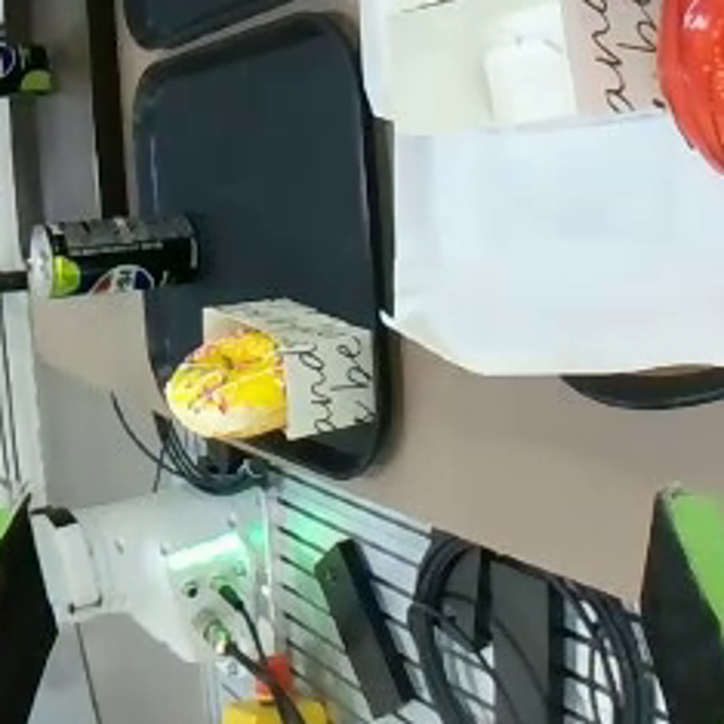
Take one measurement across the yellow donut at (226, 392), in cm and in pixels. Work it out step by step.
True size ≈ 5.2 cm
Opposite edges: (216, 344), (236, 437)
Size in the image = √((236 − 216)² + (437 − 344)²) = 95 px
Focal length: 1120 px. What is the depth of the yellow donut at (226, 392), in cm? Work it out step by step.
Depth = focal length × true size ÷ size in the image = 1120 × 5.2 ÷ 95 = 61.3 cm
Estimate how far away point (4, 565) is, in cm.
11.8
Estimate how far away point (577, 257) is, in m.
0.410
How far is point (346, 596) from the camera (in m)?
0.905
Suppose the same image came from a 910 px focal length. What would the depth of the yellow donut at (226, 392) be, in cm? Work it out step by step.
Depth = focal length × true size ÷ size in the image = 910 × 5.2 ÷ 95 = 49.8 cm
